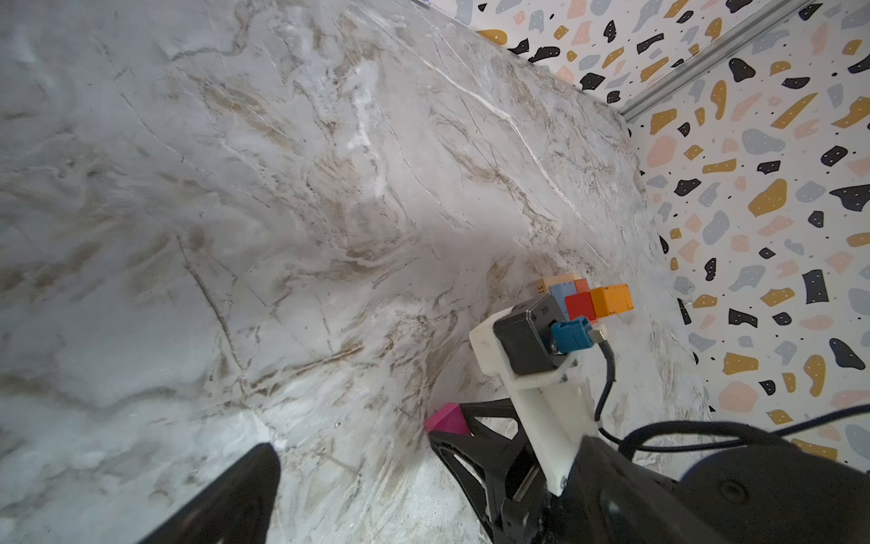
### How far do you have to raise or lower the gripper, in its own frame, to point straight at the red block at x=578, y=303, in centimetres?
8.3cm down

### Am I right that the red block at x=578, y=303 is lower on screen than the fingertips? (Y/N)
N

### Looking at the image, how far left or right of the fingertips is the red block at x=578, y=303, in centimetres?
16.7cm to the right

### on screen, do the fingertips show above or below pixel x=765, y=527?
above

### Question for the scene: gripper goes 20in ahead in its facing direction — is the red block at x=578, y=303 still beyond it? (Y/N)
N

